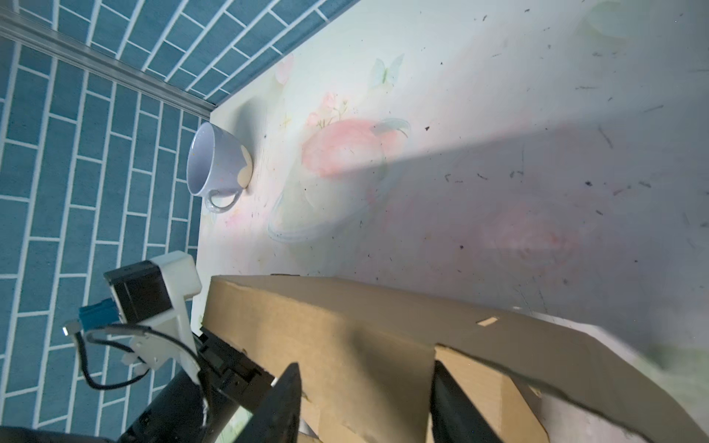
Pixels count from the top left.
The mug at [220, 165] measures 4.9 inches across.
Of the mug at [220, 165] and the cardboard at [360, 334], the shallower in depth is the cardboard.
